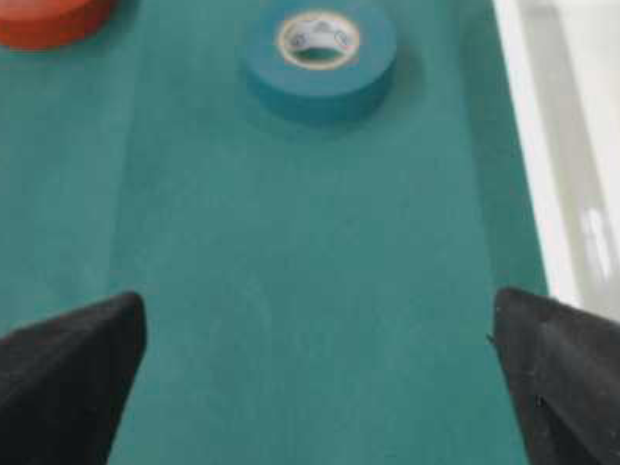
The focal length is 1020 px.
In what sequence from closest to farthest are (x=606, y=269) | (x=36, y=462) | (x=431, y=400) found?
1. (x=36, y=462)
2. (x=431, y=400)
3. (x=606, y=269)

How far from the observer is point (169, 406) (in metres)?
0.372

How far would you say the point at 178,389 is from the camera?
0.376 meters

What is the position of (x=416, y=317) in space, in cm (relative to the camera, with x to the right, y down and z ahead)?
(4.1, 3.3, 39.3)

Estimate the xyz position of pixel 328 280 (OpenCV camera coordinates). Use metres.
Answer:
(0.007, 0.019, 0.405)

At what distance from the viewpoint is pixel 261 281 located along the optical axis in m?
0.405

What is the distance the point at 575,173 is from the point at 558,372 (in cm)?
32.9

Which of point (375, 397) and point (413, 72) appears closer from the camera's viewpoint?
point (375, 397)

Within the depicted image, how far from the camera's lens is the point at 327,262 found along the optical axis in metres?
0.410

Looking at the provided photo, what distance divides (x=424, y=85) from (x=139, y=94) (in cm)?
13.0

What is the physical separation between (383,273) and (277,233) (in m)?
0.048

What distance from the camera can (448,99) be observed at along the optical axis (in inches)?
18.30

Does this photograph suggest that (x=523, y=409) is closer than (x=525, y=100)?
Yes

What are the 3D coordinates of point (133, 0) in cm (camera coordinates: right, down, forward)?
(-8.7, -11.4, 50.9)

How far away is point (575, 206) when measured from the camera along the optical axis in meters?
0.424

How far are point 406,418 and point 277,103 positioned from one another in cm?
16.2

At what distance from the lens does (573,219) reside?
1.363 ft

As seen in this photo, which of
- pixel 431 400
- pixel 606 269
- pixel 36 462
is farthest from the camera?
pixel 606 269

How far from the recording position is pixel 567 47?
0.483 metres

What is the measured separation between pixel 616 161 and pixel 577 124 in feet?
0.084

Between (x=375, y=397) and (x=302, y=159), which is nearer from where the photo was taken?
(x=375, y=397)

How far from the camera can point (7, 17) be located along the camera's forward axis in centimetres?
47.6

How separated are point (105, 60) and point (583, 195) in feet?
0.747
